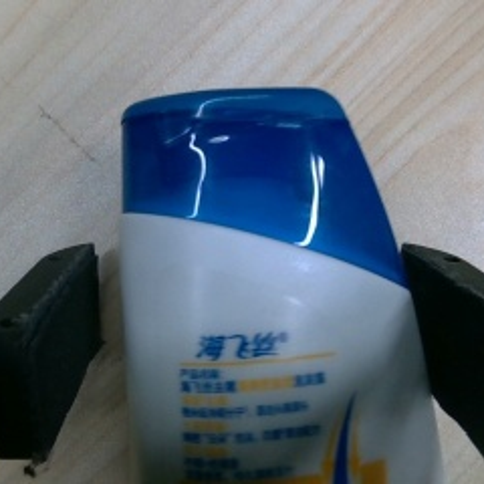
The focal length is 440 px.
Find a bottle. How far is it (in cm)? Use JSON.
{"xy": [281, 394], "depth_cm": 7.0}
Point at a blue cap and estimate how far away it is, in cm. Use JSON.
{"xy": [245, 160], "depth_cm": 7.3}
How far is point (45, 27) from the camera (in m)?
0.108
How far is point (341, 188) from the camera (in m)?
0.074
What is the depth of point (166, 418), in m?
0.072
